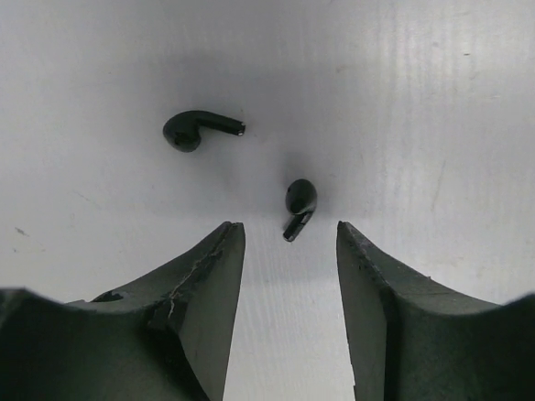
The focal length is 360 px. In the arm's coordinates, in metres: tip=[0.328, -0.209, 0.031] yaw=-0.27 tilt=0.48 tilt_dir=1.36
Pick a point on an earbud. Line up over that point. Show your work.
Earbud: at (180, 130)
Where the gripper would land: (289, 216)
Gap right in the image ~ -0.044 m
Gap up in the image ~ 0.039 m
Image right, in the arm's axes = (cos(yaw), sin(yaw)) = (cos(-0.27), sin(-0.27)) = (0.964, -0.267)
Image up, in the arm's axes = (-sin(yaw), cos(yaw)) = (0.267, 0.964)
Move = gap right * image right + gap up * image up = -0.044 * (0.964, -0.267) + 0.039 * (0.267, 0.964) = (-0.032, 0.049) m
Target = tip + move = (0.328, -0.209) + (-0.032, 0.049) = (0.296, -0.160) m
Length of the move = sqrt((-0.032)**2 + 0.049**2) = 0.059 m
Lined up to begin with (within 0.02 m)? 0.059 >= 0.02, so no
